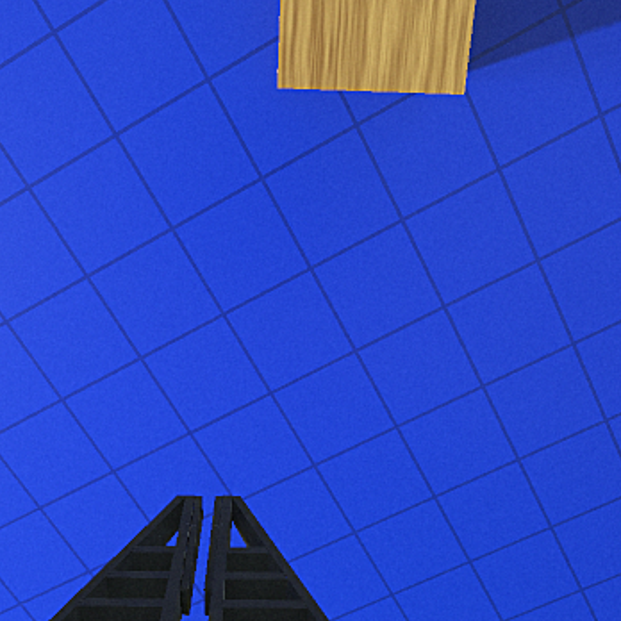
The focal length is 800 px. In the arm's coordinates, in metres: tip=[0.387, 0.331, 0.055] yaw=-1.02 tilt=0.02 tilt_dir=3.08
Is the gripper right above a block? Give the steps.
Block: at (377, 24)
Where the gripper would land: (237, 316)
Gap right in the image ≈ 0.033 m
Gap up in the image ≈ 0.082 m
Image right, in the arm's axes = (cos(yaw), sin(yaw)) = (cos(-1.02), sin(-1.02)) = (0.523, -0.852)
Image up, in the arm's axes = (-sin(yaw), cos(yaw)) = (0.852, 0.523)
Move = gap right × image right + gap up × image up = 0.033 × (0.523, -0.852) + 0.082 × (0.852, 0.523) = (0.087, 0.015) m
Target = tip + move = (0.387, 0.331) + (0.087, 0.015) = (0.474, 0.346) m
Distance to move = √(0.087² + 0.015²) = 0.088 m
Lined up (within 0.02 m)? 0.088 ≥ 0.02, so no
